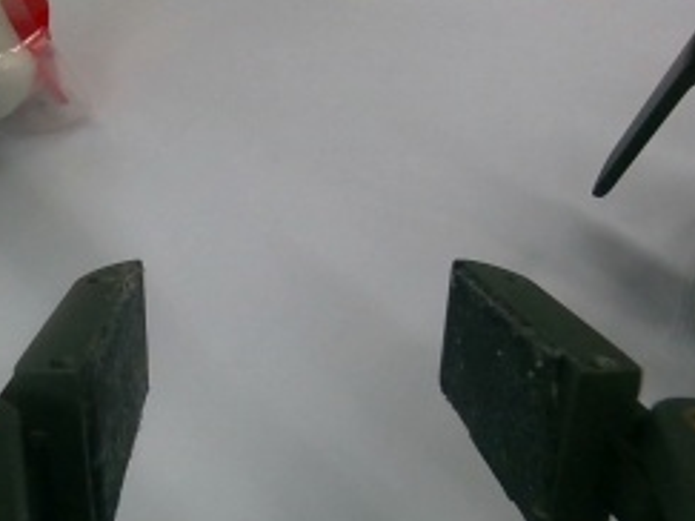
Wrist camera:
Ranking the spot at pixel column 58, row 502 and the spot at pixel column 141, row 241 by depth, the farther comes out as the spot at pixel column 141, row 241.
In this photo, of the spot at pixel column 590, row 510 and the spot at pixel column 307, row 156, the more distant one is the spot at pixel column 307, row 156.
The camera's distance to the spot at pixel column 539, row 307 comes out to 9.0 cm.
